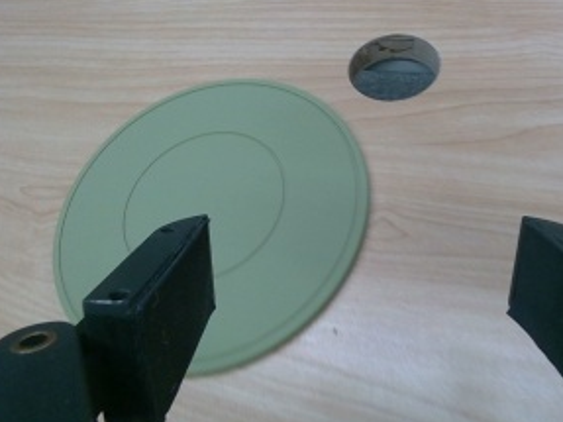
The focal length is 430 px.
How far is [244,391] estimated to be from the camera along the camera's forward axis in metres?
0.171

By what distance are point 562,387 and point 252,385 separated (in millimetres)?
115

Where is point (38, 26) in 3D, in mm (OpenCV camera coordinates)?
(-179, -137, 335)

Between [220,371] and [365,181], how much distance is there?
4.15 inches

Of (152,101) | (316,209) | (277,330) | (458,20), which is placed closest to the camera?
(277,330)

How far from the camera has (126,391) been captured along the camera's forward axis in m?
0.070

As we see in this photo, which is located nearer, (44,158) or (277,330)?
(277,330)

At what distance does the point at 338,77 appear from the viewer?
23.7 centimetres

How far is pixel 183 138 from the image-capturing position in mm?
244

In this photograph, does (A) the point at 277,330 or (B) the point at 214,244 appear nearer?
(A) the point at 277,330

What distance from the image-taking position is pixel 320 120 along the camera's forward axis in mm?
225

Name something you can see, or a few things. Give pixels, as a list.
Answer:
- plate (212,222)

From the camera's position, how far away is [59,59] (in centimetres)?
30.8

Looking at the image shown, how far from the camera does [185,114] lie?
0.253 metres

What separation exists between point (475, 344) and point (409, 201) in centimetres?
6.7

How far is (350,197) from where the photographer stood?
199mm

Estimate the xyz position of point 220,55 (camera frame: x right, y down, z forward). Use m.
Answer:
(-0.037, -0.096, 0.269)

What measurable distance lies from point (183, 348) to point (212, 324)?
10.9 centimetres
